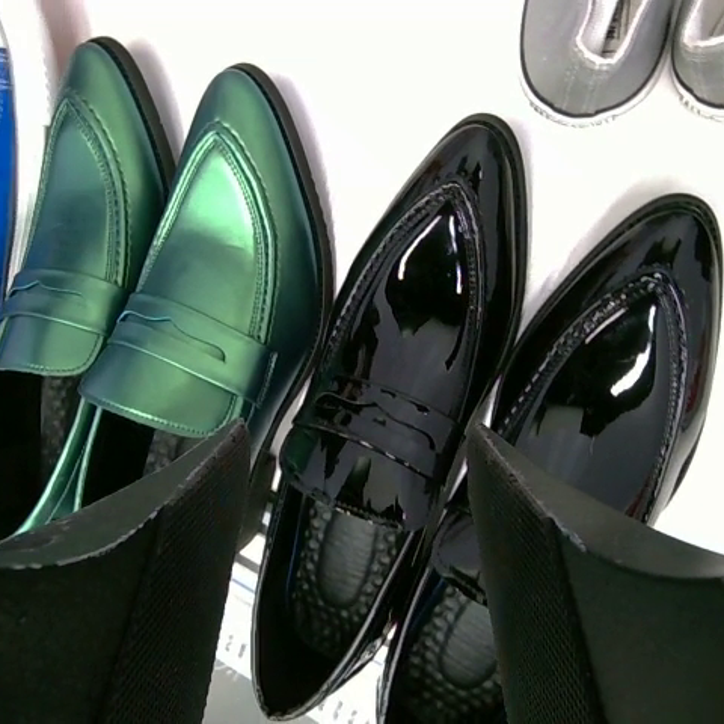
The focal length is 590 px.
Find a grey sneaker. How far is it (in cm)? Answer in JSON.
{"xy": [592, 56], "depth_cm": 21.4}
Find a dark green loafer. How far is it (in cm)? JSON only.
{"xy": [109, 162], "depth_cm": 32.9}
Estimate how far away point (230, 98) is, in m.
0.30
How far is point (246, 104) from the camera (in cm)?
30.1
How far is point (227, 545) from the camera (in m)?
0.12
